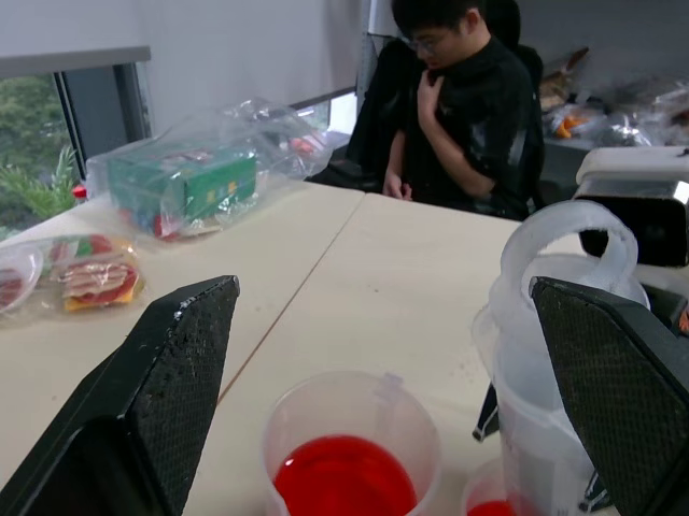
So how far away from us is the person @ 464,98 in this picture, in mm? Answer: Approximately 1037 millimeters.
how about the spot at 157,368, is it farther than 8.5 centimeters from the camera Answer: No.
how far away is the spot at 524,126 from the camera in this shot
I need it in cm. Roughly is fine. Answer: The spot at 524,126 sits about 103 centimeters away.
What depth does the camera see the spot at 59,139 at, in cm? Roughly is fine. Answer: 92 centimeters.
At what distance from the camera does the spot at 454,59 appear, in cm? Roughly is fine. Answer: Looks like 103 centimeters.
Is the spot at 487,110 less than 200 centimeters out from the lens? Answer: Yes.
